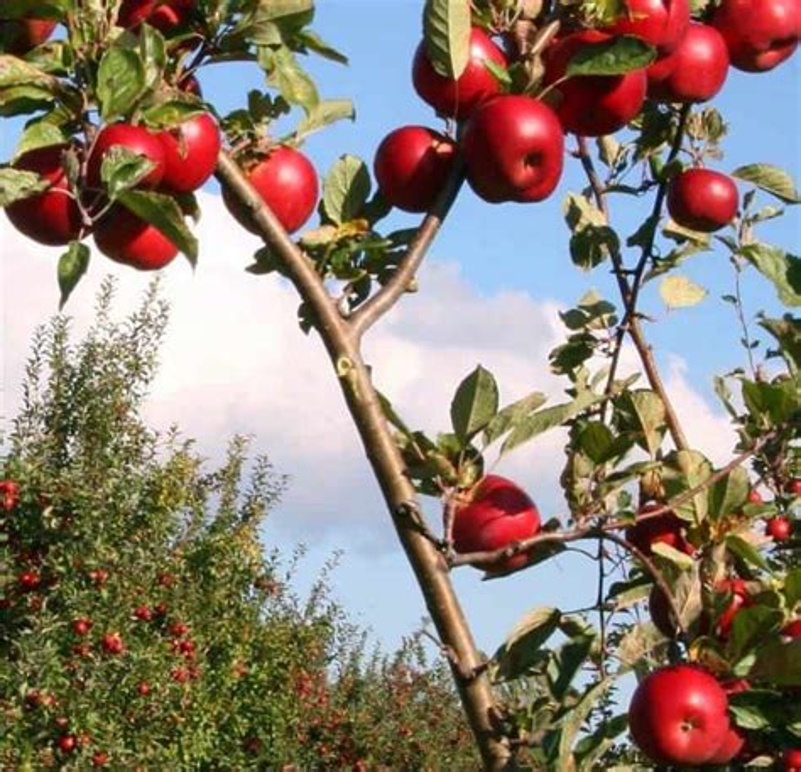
How far from the camera would you say the thick branch at pixel (411, 255) is? Round it.
about 173 centimetres
I want to know how far the ripe red apple at pixel (514, 149) is from the green leaf at pixel (610, 58). Round it.
about 10 centimetres
What's the range from the camera to the ripe red apple at pixel (514, 149)? Round it.
about 168 centimetres
Distance of the green leaf at pixel (610, 58) from camera < 360 centimetres?
yes
